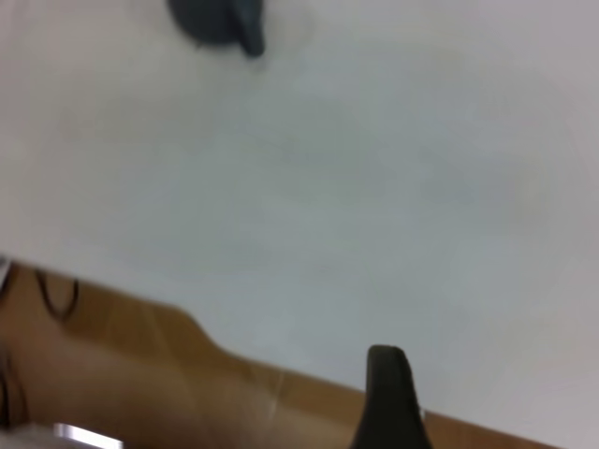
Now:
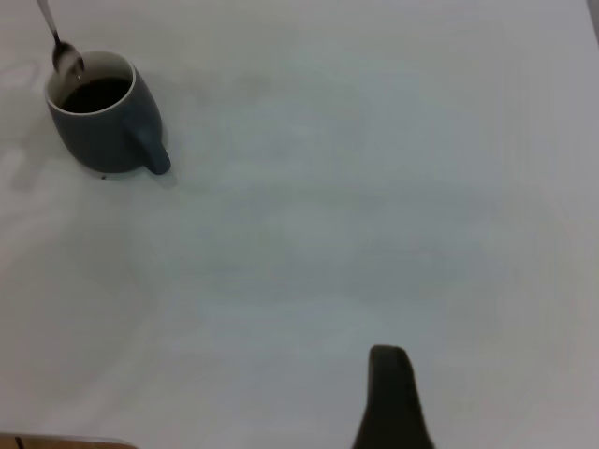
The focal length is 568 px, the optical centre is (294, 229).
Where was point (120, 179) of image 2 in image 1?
[213, 53]
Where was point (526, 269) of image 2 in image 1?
out of view
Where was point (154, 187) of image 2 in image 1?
[245, 69]
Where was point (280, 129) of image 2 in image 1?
[382, 31]
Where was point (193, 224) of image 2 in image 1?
[275, 115]
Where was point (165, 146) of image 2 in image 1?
[262, 27]
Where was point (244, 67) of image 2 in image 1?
out of view
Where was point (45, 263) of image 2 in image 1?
[133, 124]
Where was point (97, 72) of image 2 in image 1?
out of view
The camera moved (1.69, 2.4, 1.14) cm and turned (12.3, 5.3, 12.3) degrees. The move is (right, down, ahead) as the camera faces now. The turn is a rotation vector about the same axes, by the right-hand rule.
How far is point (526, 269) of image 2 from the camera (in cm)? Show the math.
Same point in image 1: out of view, so can't triangulate
Depth ≈ 51.2 cm
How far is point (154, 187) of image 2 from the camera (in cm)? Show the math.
Same point in image 1: (245, 69)
Lens distortion: small
With the camera's turn undone = (245, 69) rotated by (-12.3, -5.3, -12.3) degrees = (175, 212)
Disparity in y = 212 − 187 = 25 px
Pixels from centre = 212 − 229 = -17 px
Depth = (focal length × move down − pixels from centre × move ahead) ÷ disparity = (568 × 2.4 − (-17) × 1.14) ÷ 25 = (1363.2 − (-19.38)) ÷ 25 = 1382.58 ÷ 25 = 55.3 cm
